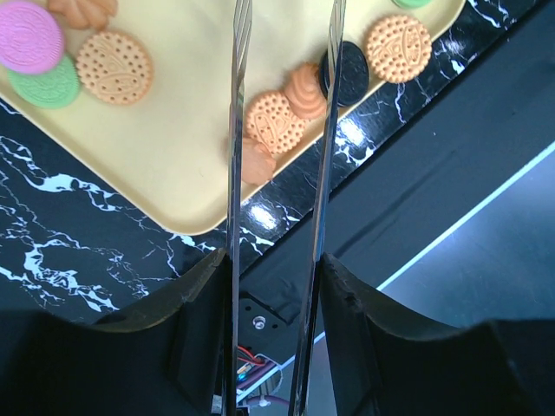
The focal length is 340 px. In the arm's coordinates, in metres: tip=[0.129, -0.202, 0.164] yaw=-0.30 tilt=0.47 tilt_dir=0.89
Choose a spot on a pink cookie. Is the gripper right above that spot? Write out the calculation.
Pink cookie: at (31, 36)
Spot straight below the gripper: (245, 166)
Gap right in the picture ≈ -0.132 m
Gap up in the picture ≈ 0.090 m
Picture right, in the arm's axes = (cos(yaw), sin(yaw)) = (cos(-0.30), sin(-0.30)) = (0.955, -0.296)
Picture up, in the arm's axes = (-sin(yaw), cos(yaw)) = (0.296, 0.955)
Move = gap right × picture right + gap up × picture up = -0.132 × (0.955, -0.296) + 0.090 × (0.296, 0.955) = (-0.099, 0.125) m
Target = tip + move = (0.129, -0.202) + (-0.099, 0.125) = (0.030, -0.077) m
Length of the move = √((-0.099)² + 0.125²) = 0.159 m
Lined up (within 0.02 m)? 0.159 ≥ 0.02, so no
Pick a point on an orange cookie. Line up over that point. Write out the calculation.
Orange cookie: at (400, 41)
Spot straight below the gripper: (245, 166)
Gap right in the picture ≈ 0.117 m
Gap up in the picture ≈ 0.092 m
Picture right, in the arm's axes = (cos(yaw), sin(yaw)) = (cos(-0.30), sin(-0.30)) = (0.955, -0.296)
Picture up, in the arm's axes = (-sin(yaw), cos(yaw)) = (0.296, 0.955)
Move = gap right × picture right + gap up × picture up = 0.117 × (0.955, -0.296) + 0.092 × (0.296, 0.955) = (0.139, 0.053) m
Target = tip + move = (0.129, -0.202) + (0.139, 0.053) = (0.268, -0.149) m
Length of the move = √(0.139² + 0.053²) = 0.149 m
Lined up to begin with (within 0.02 m)? 0.149 ≥ 0.02, so no
